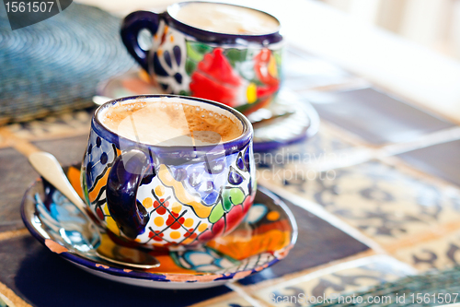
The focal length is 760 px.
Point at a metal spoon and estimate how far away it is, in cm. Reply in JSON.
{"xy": [70, 193], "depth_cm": 43.2}
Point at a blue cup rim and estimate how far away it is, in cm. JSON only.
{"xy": [176, 147], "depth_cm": 37.8}
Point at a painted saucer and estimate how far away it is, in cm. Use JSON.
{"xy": [176, 265], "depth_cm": 40.5}
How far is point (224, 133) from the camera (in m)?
0.422
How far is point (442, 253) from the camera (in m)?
0.480
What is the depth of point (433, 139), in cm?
63.8
